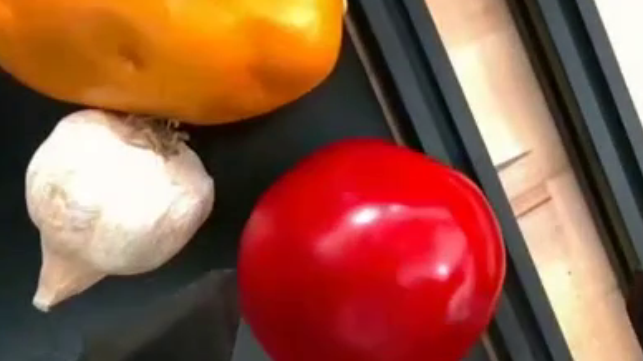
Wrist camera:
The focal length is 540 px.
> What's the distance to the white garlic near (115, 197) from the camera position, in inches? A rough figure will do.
Somewhere near 5 in.
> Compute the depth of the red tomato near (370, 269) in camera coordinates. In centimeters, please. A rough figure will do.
Maybe 12 cm.
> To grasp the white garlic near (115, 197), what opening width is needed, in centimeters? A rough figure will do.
Somewhere near 5 cm.
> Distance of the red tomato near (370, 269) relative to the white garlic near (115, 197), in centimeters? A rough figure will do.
Around 7 cm, point to point.
